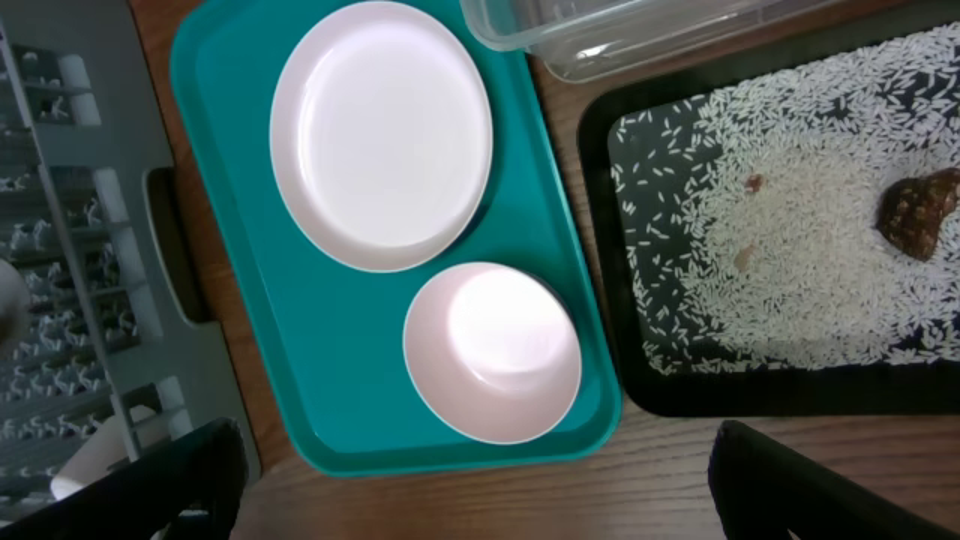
**Question:** Does the dish rack at [114, 353] appear to the left or to the right of the white bowl at [491, 345] in the frame?
**Answer:** left

**Question:** To reach the black tray at [885, 389], does the white bowl at [491, 345] need to go left or right, judging by the image?
**Answer:** right

**Question:** If the dish rack at [114, 353] is the reference, is the black tray at [885, 389] farther from the camera or closer?
**Answer:** closer

**Question:** With the gripper camera view in mind, would the white bowl at [491, 345] be narrower than 8 cm?
**Answer:** no

